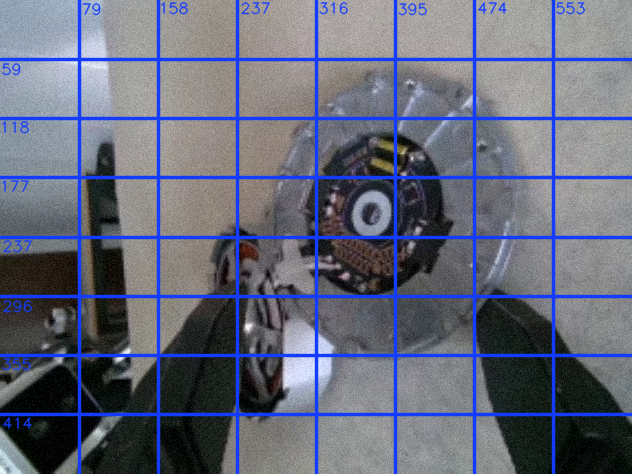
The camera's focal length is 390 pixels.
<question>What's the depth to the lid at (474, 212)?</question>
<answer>9.1cm</answer>
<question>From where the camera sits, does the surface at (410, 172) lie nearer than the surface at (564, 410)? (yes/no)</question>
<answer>No</answer>
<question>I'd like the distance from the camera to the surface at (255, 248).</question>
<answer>16.0cm</answer>
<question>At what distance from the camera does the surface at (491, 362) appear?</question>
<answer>8.7cm</answer>
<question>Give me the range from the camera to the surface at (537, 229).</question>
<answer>9.9cm</answer>
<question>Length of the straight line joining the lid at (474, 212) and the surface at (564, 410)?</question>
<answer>4.4cm</answer>
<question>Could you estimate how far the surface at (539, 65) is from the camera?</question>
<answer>9.7cm</answer>
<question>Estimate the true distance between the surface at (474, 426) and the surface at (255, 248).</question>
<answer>9.9cm</answer>
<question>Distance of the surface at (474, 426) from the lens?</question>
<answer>10.6cm</answer>
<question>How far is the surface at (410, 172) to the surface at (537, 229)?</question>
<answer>3.6cm</answer>
